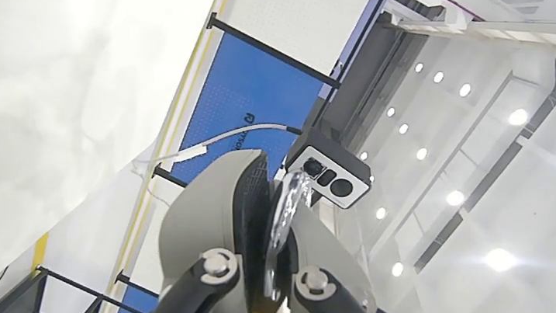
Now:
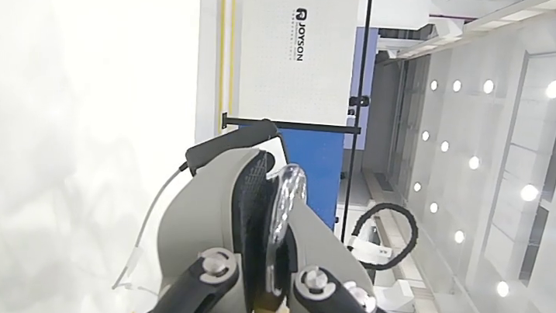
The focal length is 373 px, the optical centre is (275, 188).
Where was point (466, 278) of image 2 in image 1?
[371, 250]
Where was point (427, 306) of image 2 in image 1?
hidden
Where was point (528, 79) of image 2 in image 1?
[501, 98]
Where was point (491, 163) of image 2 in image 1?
[435, 160]
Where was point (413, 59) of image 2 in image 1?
[412, 34]
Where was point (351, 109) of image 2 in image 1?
[340, 63]
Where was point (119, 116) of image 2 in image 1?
[140, 1]
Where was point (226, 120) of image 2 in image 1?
[213, 21]
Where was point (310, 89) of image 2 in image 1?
[308, 24]
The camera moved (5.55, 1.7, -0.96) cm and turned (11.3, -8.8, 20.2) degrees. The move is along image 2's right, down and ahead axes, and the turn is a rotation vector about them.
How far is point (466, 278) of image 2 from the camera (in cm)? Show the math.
In image 1: (371, 250)
Lens distortion: small
With the camera's turn undone = (371, 250) rotated by (-11.3, 8.8, -20.2) degrees = (472, 281)
Parallax in x = 472 - 466 = 6 px, too small to triangulate
Estimated depth: about 606.2 cm
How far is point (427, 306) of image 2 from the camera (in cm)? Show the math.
In image 1: hidden, so can't triangulate
Estimated depth: about 639.1 cm
